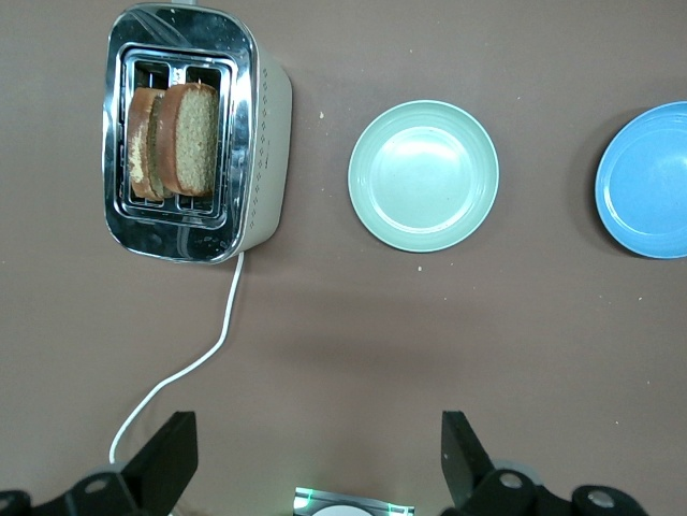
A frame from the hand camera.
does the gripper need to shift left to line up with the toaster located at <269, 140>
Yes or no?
yes
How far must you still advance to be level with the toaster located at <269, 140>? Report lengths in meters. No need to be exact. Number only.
0.32
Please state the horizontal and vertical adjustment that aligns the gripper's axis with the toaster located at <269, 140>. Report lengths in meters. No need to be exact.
left by 0.08, up by 0.17
